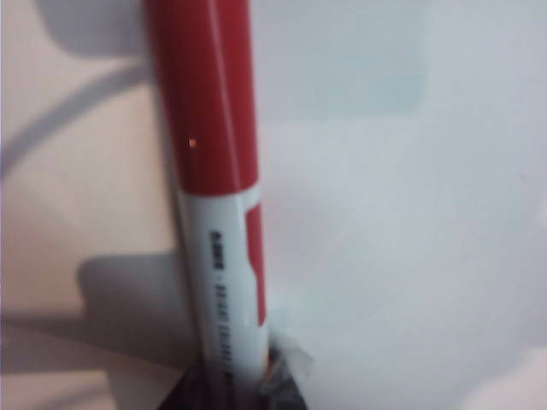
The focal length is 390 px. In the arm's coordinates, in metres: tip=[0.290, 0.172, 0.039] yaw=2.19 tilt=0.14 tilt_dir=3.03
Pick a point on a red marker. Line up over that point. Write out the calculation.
Red marker: at (200, 36)
Spot straight below the gripper: (242, 354)
Offset right in the image: about -0.005 m
Offset up in the image: about 0.072 m
Image right, in the arm's axes = (cos(yaw), sin(yaw)) = (cos(2.19), sin(2.19)) = (-0.580, 0.814)
Image up, in the arm's axes = (-sin(yaw), cos(yaw)) = (-0.814, -0.580)
Move = offset right * image right + offset up * image up = -0.005 * (-0.580, 0.814) + 0.072 * (-0.814, -0.580) = (-0.056, -0.046) m
Goal = tip + move = (0.290, 0.172) + (-0.056, -0.046) = (0.234, 0.126) m
Distance to move = sqrt((-0.056)^2 + (-0.046)^2) = 0.072 m
Lined up before the move (within 0.02 m)? 0.072 >= 0.02, so no
